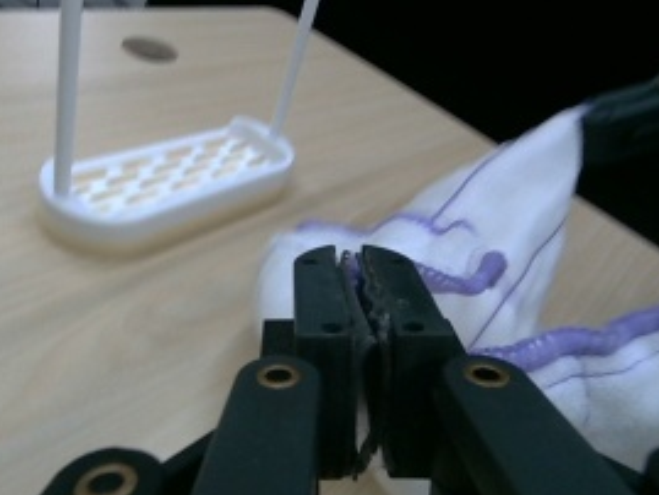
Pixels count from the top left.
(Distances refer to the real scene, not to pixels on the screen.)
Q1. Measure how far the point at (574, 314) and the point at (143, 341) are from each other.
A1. ~0.289 metres

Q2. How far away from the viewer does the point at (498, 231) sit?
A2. ~0.205 metres

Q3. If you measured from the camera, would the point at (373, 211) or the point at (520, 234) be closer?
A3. the point at (520, 234)

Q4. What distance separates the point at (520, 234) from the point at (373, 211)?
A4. ~0.185 metres

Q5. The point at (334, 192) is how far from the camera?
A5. ~0.390 metres

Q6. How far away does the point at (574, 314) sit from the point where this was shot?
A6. ~0.375 metres

